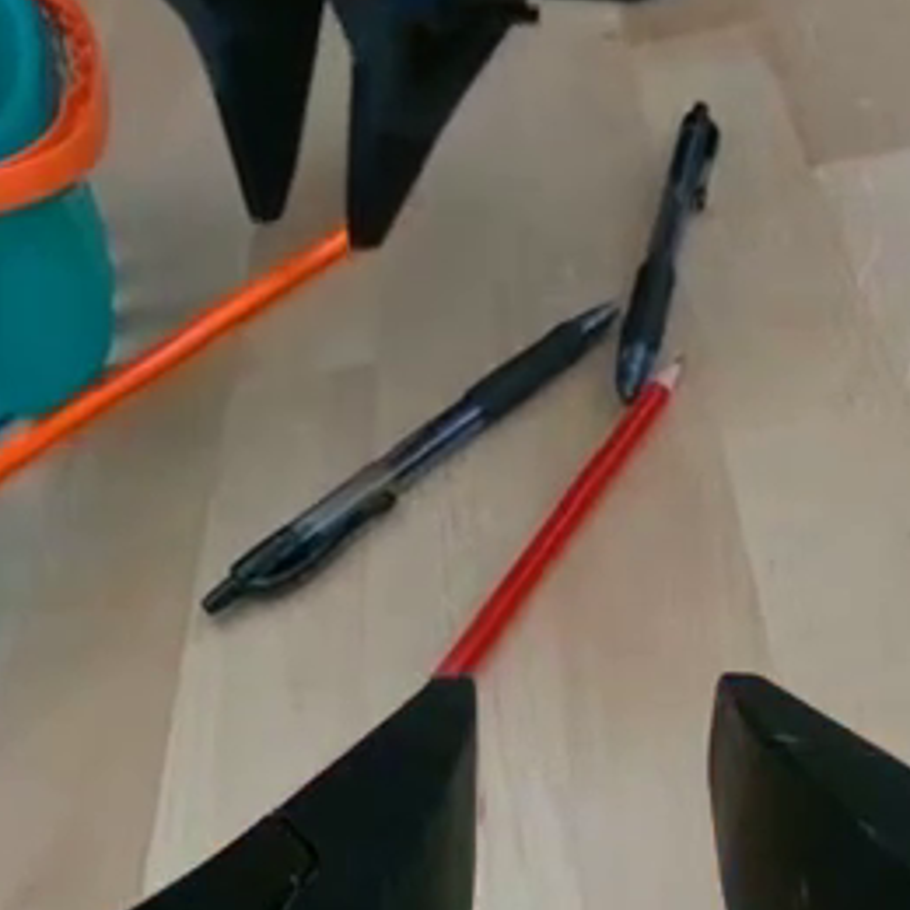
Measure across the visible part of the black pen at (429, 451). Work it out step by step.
Actual span: about 13.9 cm
Edge pixels: (212, 612), (613, 317)
Apparent span = sqrt((613 - 212)^2 + (612 - 317)^2) = 498 px
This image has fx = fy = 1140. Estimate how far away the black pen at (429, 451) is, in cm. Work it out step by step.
Depth = focal length * actual span / apparent span = 1140 * 13.9 / 498 = 31.8 cm
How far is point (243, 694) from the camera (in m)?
0.273
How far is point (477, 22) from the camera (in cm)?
29.4
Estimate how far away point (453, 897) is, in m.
0.085
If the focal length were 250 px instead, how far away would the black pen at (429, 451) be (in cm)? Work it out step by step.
Depth = focal length * actual span / apparent span = 250 * 13.9 / 498 = 7.0 cm
